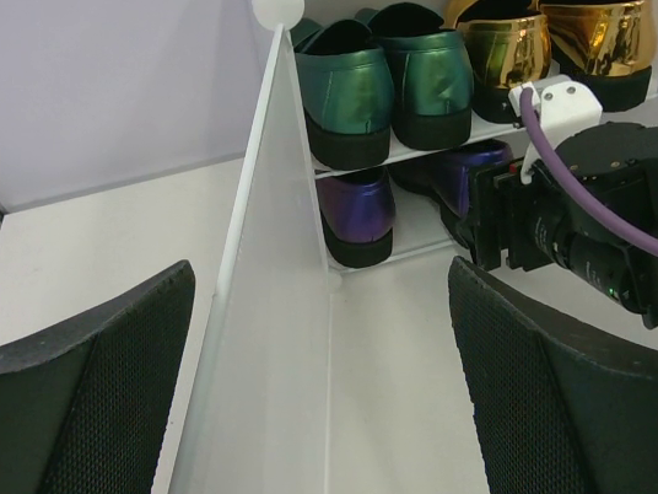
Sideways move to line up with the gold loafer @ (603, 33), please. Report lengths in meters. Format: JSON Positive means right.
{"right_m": 0.265}

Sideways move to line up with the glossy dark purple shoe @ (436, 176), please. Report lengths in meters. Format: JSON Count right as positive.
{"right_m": 0.121}

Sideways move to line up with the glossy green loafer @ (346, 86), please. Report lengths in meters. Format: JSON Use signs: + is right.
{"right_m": 0.023}

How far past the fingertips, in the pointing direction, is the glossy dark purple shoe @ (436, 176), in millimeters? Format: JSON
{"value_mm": 265}

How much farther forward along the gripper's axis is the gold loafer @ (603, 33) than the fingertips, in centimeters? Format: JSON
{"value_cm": 32.9}

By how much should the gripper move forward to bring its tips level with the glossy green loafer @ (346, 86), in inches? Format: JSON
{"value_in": 10.2}

